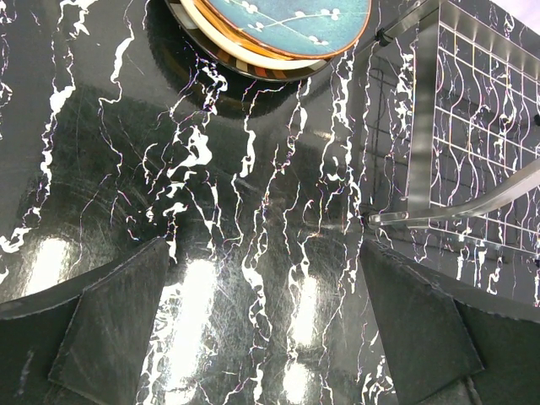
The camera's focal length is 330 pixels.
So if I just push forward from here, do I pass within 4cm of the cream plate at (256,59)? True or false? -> true
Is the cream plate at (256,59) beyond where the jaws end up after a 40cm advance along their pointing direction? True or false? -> false
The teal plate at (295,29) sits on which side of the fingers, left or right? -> right
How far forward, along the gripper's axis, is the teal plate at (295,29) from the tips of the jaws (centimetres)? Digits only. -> 25.0
